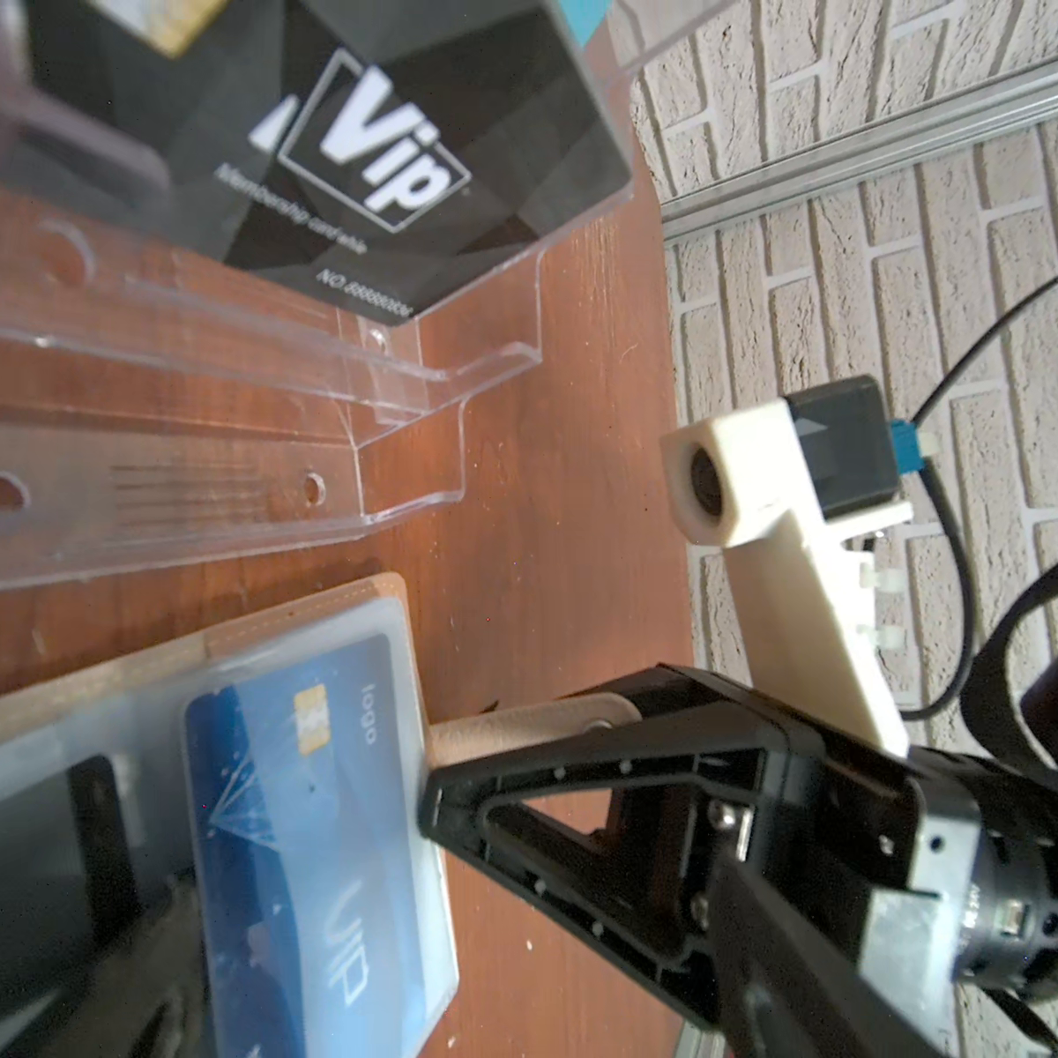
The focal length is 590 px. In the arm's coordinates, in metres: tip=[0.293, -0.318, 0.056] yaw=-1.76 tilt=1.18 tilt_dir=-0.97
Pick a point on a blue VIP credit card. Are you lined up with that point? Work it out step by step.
Blue VIP credit card: at (306, 758)
Where the gripper would land if it went straight down: (307, 869)
Gap right in the picture ≈ -0.001 m
Gap up in the picture ≈ 0.018 m
Picture right, in the arm's axes = (cos(yaw), sin(yaw)) = (cos(-1.76), sin(-1.76)) = (-0.188, -0.982)
Picture up, in the arm's axes = (-sin(yaw), cos(yaw)) = (0.982, -0.188)
Move = gap right · picture right + gap up · picture up = -0.001 · (-0.188, -0.982) + 0.018 · (0.982, -0.188) = (0.018, -0.002) m
New position = tip + move = (0.293, -0.318) + (0.018, -0.002) = (0.311, -0.320) m
Distance to move = √(0.018² + (-0.002)²) = 0.018 m
Lined up (within 0.02 m)? 0.018 < 0.02, so yes
